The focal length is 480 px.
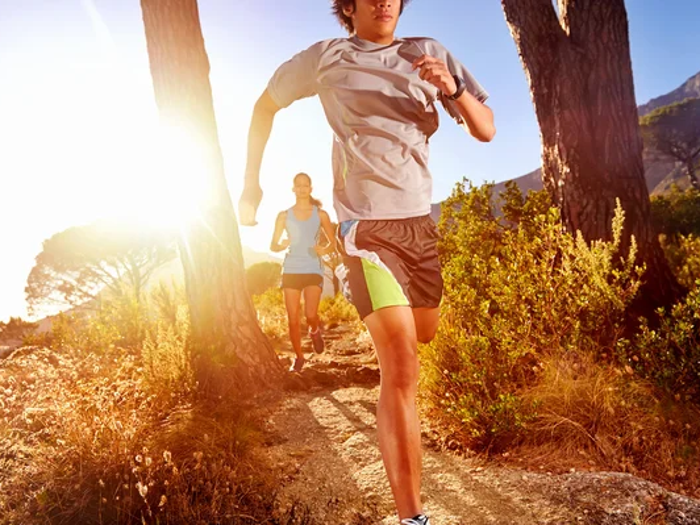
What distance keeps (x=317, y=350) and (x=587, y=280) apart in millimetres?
3516

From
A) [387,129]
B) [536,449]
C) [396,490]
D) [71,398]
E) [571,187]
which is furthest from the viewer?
[571,187]

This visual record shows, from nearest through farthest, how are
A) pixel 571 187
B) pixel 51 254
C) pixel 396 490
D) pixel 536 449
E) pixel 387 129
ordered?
pixel 396 490, pixel 387 129, pixel 536 449, pixel 571 187, pixel 51 254

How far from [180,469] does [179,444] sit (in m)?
0.26

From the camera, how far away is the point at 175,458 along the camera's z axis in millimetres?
2786

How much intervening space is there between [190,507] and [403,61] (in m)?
2.33

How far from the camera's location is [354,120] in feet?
6.61

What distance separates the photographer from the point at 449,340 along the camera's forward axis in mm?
3536

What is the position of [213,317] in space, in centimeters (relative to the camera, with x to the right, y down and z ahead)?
(-123, 50, 437)

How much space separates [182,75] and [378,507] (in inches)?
154

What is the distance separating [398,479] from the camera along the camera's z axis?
1697mm

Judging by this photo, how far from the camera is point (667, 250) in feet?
21.8

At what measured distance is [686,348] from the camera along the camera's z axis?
2976 mm

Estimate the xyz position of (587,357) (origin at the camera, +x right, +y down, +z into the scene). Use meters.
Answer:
(1.60, 0.64, 3.18)

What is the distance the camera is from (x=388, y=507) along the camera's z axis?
2.38 m

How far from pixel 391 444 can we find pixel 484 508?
87 centimetres

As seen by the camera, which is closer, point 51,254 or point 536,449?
point 536,449

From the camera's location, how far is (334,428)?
3.53m

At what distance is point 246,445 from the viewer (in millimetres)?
2950

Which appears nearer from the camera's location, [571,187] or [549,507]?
[549,507]

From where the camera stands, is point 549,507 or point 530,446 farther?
point 530,446

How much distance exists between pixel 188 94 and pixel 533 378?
3790 millimetres

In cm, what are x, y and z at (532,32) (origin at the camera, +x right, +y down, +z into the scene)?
(172, -217, 447)
